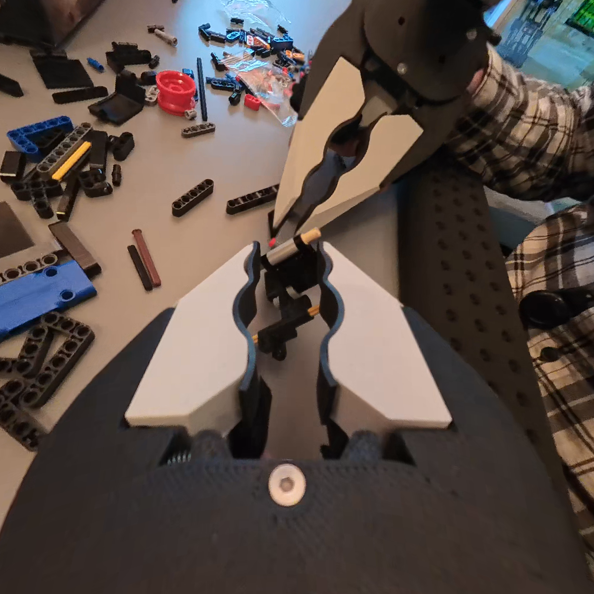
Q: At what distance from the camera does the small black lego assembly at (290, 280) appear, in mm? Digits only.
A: 152
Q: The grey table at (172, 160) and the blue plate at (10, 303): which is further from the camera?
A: grey table
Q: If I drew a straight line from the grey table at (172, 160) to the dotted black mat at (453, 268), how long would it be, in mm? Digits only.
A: 231
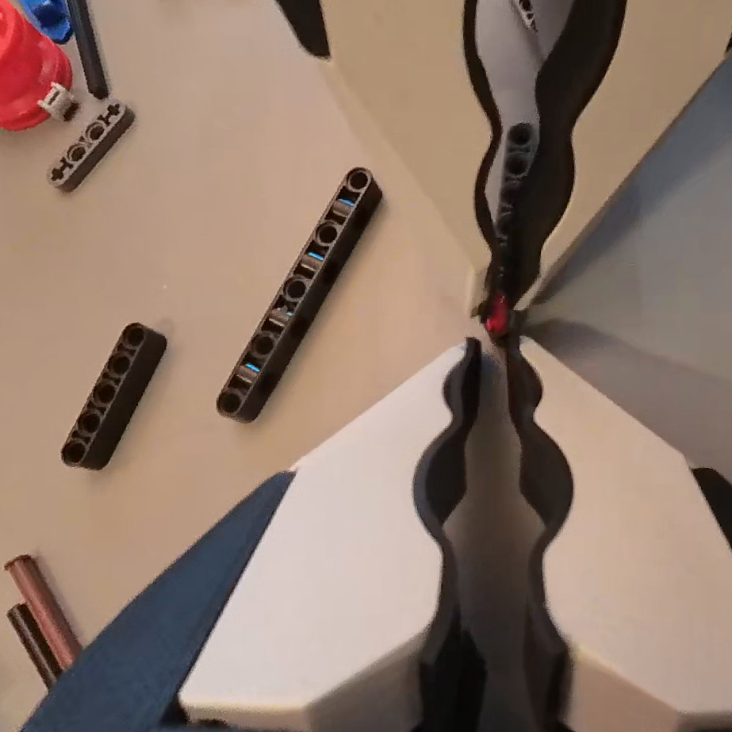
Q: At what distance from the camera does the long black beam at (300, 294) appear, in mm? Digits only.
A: 173
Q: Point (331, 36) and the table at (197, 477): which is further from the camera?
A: table at (197, 477)
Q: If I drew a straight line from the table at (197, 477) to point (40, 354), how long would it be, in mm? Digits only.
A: 62
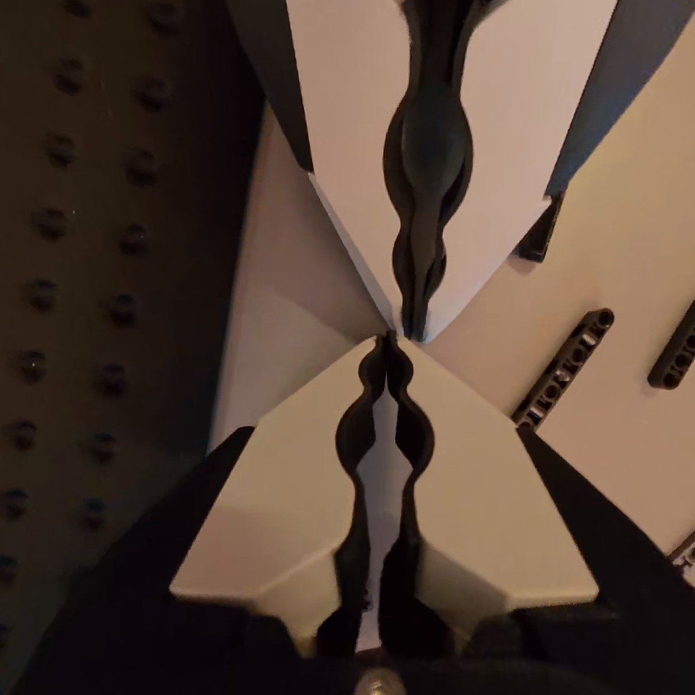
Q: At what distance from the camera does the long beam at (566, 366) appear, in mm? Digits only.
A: 157
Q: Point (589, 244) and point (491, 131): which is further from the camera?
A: point (589, 244)
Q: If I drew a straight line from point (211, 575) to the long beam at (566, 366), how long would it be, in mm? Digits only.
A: 138
